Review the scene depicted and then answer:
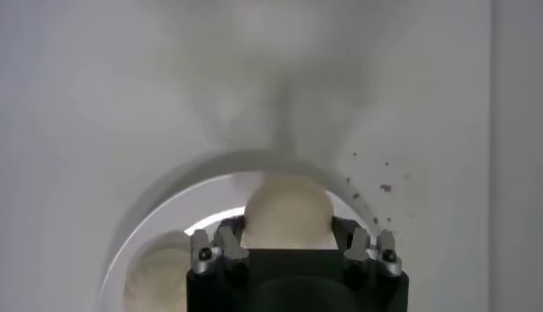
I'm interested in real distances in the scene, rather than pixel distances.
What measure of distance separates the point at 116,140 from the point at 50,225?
0.355 feet

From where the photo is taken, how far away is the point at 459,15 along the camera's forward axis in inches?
14.08

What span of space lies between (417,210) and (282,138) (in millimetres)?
193

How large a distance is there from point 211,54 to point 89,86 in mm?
133

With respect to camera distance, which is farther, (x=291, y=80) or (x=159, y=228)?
(x=291, y=80)

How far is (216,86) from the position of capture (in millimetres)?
311

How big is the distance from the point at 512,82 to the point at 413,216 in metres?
0.223

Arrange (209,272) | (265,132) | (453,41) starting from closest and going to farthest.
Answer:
(209,272), (265,132), (453,41)

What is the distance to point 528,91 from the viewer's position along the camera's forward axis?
36.4 cm

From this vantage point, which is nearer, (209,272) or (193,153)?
(209,272)

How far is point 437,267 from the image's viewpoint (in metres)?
0.349

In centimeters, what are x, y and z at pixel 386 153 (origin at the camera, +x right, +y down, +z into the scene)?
(13.7, -0.4, 34.1)

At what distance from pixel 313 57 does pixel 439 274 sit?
314 millimetres

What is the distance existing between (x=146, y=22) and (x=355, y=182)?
0.979ft

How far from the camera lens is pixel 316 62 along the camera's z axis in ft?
1.079

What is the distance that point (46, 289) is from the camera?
11.07 inches

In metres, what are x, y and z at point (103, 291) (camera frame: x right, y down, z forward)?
(-0.168, 0.131, 0.269)

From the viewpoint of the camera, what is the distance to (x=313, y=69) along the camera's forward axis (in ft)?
1.076

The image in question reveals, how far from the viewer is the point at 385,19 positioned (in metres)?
0.343

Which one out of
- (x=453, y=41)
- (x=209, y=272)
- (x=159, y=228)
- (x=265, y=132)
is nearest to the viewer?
(x=209, y=272)

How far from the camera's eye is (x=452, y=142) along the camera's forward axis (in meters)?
0.354

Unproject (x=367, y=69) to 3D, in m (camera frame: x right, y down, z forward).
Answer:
(0.114, -0.108, 0.338)
